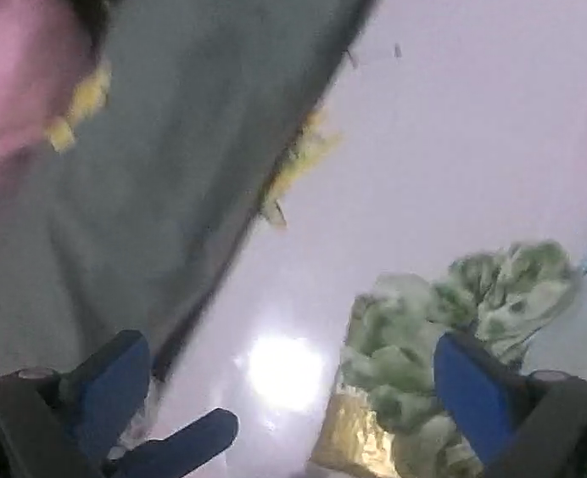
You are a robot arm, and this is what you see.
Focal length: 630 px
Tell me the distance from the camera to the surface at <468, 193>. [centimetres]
28.0 centimeters

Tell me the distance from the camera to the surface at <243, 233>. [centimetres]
34.1 centimeters

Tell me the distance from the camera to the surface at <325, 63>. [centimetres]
33.9 centimeters

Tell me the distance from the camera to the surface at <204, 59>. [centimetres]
34.6 centimeters

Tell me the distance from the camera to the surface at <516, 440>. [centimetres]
7.6 centimeters

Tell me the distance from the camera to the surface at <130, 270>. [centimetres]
33.8 centimeters

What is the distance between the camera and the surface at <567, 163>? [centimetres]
25.7 centimeters

